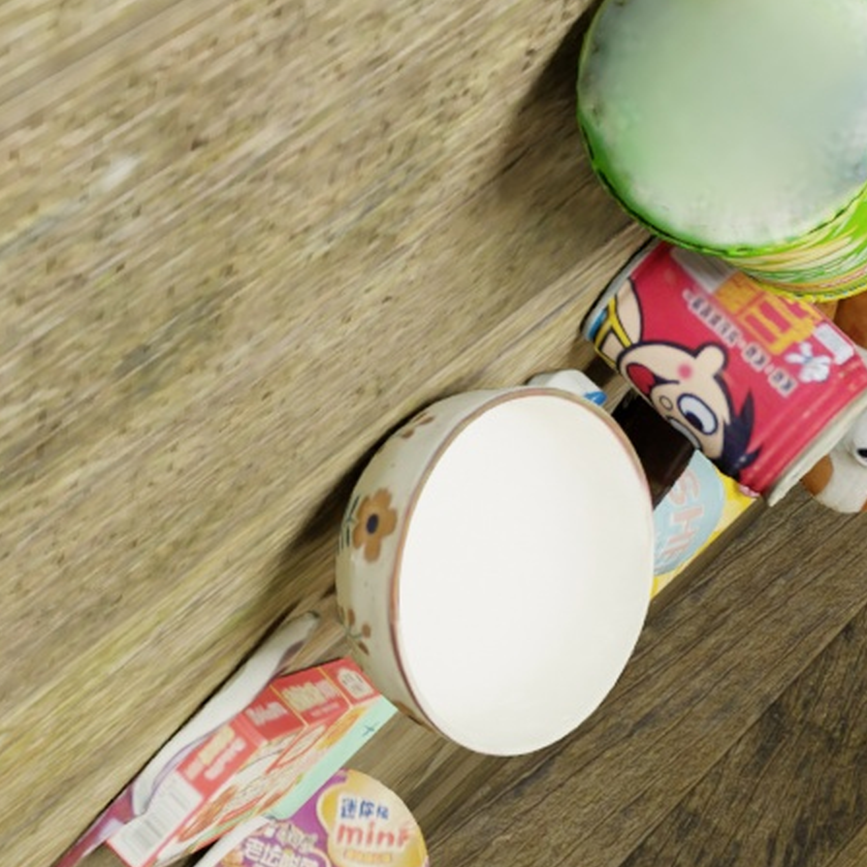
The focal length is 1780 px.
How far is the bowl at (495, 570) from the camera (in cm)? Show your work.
Opposite edges: (493, 388), (493, 756)
True size across the line of sight ≈ 11.6 cm
Apparent size = 756 - 388 = 368 px
Distance from the camera = focal length × true size / apparent size = 1780 × 11.6 / 368 = 56.1 cm
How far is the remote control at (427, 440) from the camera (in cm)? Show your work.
Opposite edges: (546, 375), (325, 614)
True size across the line of sight ≈ 12.1 cm
Apparent size = √((546 - 325)² + (614 - 375)²) = 326 px
Distance from the camera = focal length × true size / apparent size = 1780 × 12.1 / 326 = 66.1 cm
